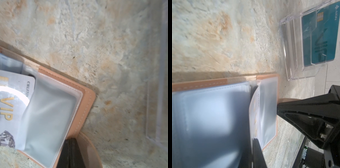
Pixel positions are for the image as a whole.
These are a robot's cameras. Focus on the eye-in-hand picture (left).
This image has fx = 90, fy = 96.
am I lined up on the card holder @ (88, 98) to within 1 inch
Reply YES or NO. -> NO
